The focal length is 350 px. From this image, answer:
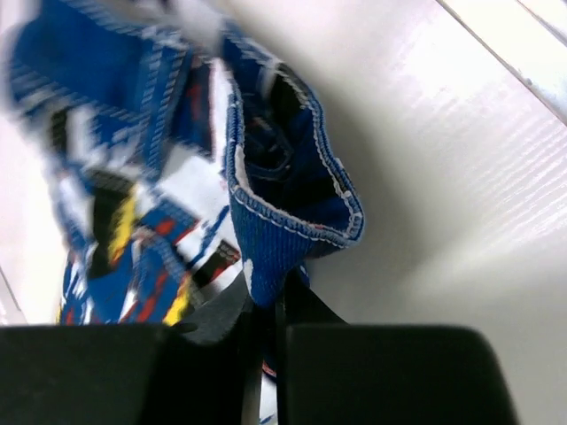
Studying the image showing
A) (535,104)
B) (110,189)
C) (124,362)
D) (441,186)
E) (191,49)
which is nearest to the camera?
(124,362)

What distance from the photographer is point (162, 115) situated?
181 millimetres

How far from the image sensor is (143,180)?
20.6 centimetres

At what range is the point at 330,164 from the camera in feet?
0.425

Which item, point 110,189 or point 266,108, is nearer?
point 266,108

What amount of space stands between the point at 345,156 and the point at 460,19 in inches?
2.57

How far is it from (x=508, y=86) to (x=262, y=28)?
0.113 m

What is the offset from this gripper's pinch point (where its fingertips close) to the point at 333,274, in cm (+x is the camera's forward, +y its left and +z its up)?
(2.5, -2.9, -1.1)

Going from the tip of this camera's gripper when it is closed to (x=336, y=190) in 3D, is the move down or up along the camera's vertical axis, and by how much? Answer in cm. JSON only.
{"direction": "up", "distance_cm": 2.8}

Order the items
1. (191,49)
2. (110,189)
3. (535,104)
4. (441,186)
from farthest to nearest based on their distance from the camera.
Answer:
1. (110,189)
2. (191,49)
3. (441,186)
4. (535,104)

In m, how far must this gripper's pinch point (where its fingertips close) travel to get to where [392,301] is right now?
0.058

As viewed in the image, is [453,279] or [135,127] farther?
[135,127]

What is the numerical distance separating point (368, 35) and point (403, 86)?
0.026m

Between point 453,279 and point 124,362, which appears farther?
point 453,279

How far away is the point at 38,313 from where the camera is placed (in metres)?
0.555

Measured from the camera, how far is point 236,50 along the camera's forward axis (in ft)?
0.522

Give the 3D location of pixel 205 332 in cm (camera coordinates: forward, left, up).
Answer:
(6.9, 1.6, -2.3)

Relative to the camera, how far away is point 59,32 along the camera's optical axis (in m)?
0.172

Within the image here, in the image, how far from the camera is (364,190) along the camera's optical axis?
0.155 meters

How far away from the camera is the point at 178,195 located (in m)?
0.203

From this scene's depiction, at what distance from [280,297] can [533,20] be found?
117mm

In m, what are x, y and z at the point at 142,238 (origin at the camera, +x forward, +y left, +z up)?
(0.225, 0.092, -0.015)

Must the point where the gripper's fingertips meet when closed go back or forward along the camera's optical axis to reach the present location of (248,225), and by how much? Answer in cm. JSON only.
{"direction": "back", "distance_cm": 5.4}

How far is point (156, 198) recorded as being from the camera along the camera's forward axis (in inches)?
8.28

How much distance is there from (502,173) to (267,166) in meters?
0.088

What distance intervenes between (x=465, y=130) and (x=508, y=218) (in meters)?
0.034

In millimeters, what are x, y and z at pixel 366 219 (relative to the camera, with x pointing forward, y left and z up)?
(157, -36, -2)
